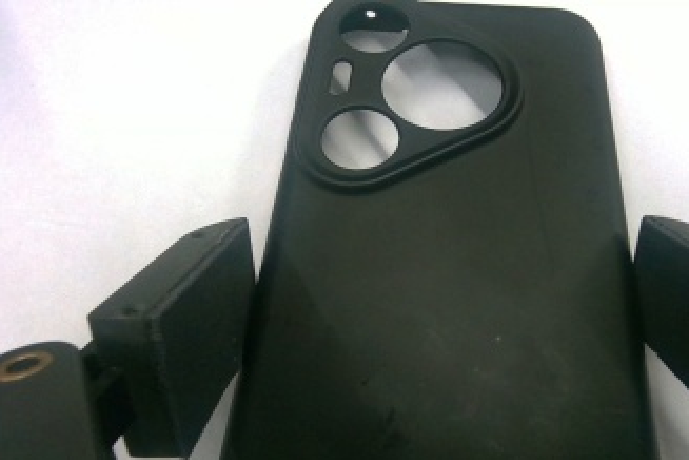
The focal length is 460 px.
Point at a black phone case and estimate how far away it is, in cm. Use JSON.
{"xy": [443, 387], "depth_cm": 7.5}
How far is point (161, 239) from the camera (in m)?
0.106
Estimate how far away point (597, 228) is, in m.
0.088
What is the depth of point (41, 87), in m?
0.125
